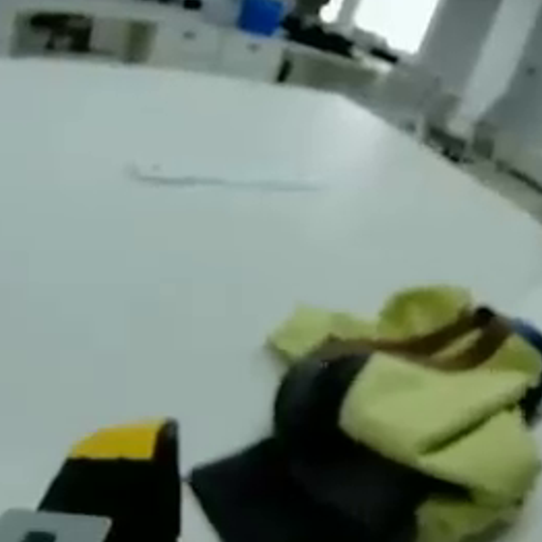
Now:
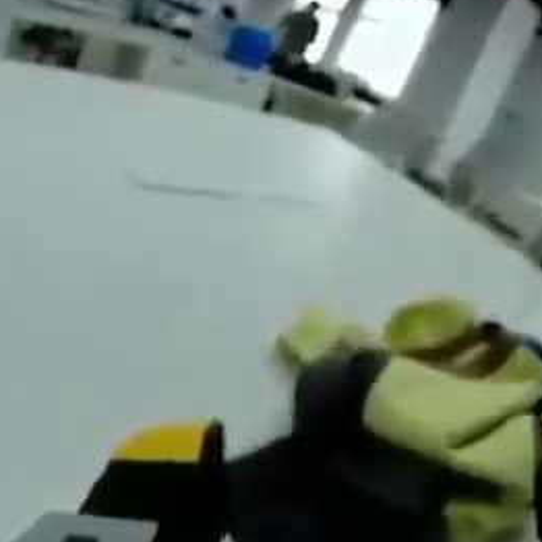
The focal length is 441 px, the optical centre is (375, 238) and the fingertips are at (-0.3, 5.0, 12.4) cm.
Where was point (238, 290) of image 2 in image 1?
[234, 284]
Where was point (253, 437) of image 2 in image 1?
[239, 435]
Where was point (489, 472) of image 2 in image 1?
[457, 476]
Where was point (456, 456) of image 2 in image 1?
[425, 461]
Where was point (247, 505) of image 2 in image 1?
[226, 501]
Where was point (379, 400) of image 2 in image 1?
[356, 402]
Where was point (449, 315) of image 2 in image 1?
[444, 302]
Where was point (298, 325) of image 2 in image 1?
[287, 326]
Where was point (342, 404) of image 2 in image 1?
[314, 410]
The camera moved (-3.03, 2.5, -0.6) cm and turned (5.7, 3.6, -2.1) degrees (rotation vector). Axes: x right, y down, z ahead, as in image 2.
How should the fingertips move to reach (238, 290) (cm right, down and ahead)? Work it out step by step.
Same point in image 1: (234, 284)
Lens distortion: small
Corrected for the turn = (234, 284) rotated by (-5.7, -3.6, 2.1) degrees = (198, 325)
Shift in x = 198 - 238 = -40 px
Pixels from centre = 198 - 375 = -177 px
Depth = (focal length × move right - pixels from centre × move ahead) / shift = (441 × (-3.03) - (-177) × (-0.6)) / (-40) = (-1336.23 - 106.2) / (-40) = -1442.43 / (-40) = 36.1 cm
Right of the camera ≈ -11.7 cm
Down from the camera ≈ 4.4 cm
Offset = (right, down, depth) - fingertips = (-11.7, 4.4, 36.1) - (-0.3, 5.0, 12.4) = (-11.4, -0.6, 23.7) cm
If I closed now, would that point be between the fingertips? no
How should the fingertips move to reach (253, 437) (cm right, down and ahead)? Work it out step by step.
Same point in image 1: (239, 435)
Lens distortion: too large to triangulate
Depth ≈ 22.2 cm
Right of the camera ≈ -6.8 cm
Down from the camera ≈ 11.1 cm
Offset = (right, down, depth) - fingertips = (-6.8, 11.1, 22.2) - (-0.3, 5.0, 12.4) = (-6.5, 6.1, 9.8) cm
If I closed now, would that point be between the fingertips? no
